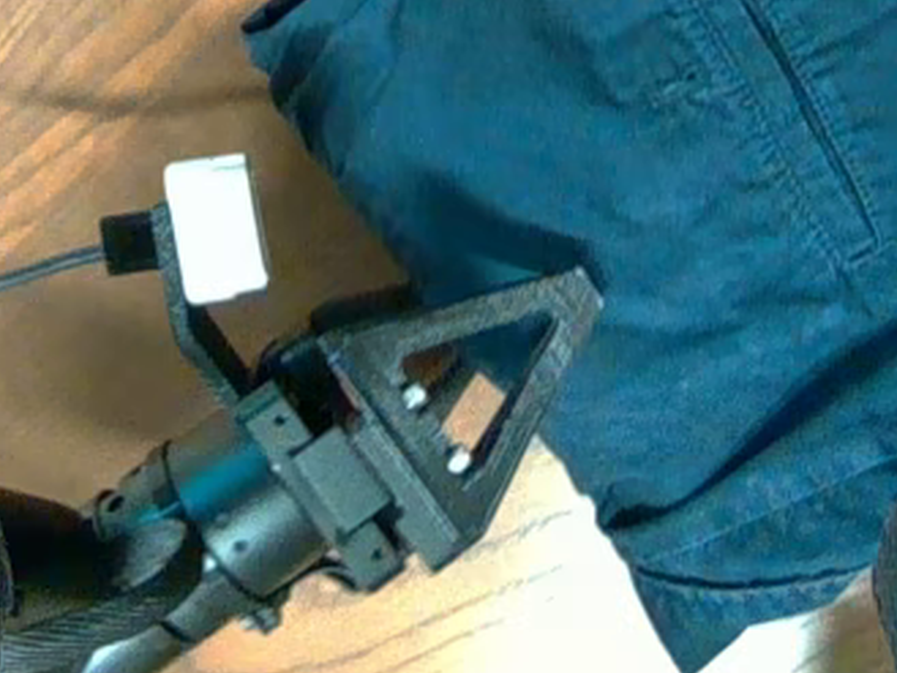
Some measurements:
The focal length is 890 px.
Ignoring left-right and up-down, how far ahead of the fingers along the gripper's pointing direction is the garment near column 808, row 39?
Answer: 20.8 cm
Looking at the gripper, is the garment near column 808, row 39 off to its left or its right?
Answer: right
